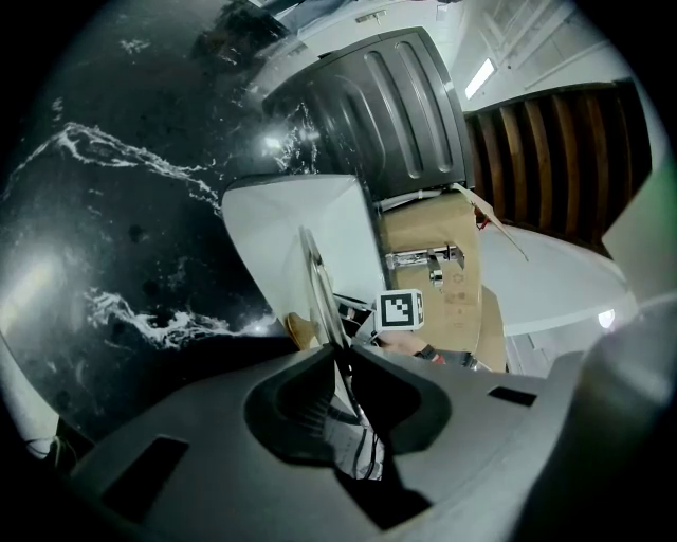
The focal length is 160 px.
<question>What depth would a depth sensor at the camera report for the surface at x=414, y=318 (centimetres)? Just the number.</question>
<answer>22.9</answer>
<question>I'd like to know the distance between the surface at x=382, y=191 and the surface at x=414, y=318. Report lengths in centimetres. Just the number.</question>
<answer>43.3</answer>
<question>Where along the depth axis is the surface at x=464, y=311, counting from the camera (centimetres)? Just the number.</question>
<answer>41.5</answer>
<question>Quick one: depth of the surface at x=236, y=141 (centimetres)? Just the number.</question>
<answer>6.0</answer>
<question>Which of these two is further from the camera: the surface at x=382, y=191, the surface at x=380, y=338?</question>
<answer>surface at x=382, y=191</answer>
<question>What depth does the camera see the surface at x=266, y=145 at (centimetres)? Just the number.</question>
<answer>7.7</answer>
